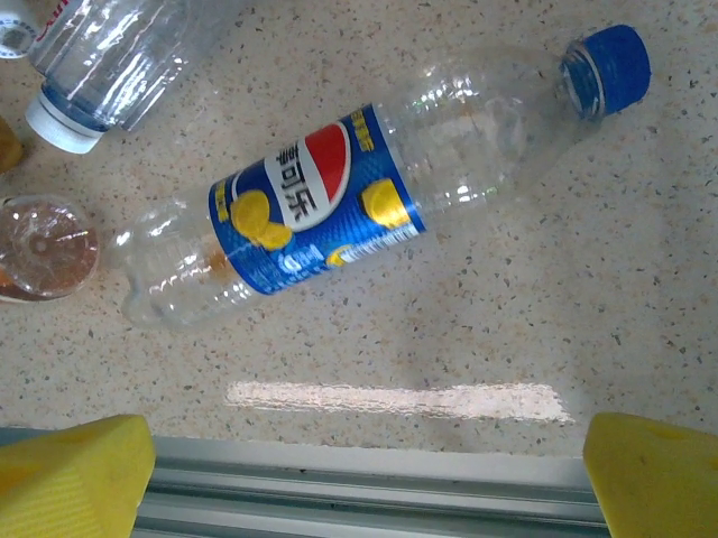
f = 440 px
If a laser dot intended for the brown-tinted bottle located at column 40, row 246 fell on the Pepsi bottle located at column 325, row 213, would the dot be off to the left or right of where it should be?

right

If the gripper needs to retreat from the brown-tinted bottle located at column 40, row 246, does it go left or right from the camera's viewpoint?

right

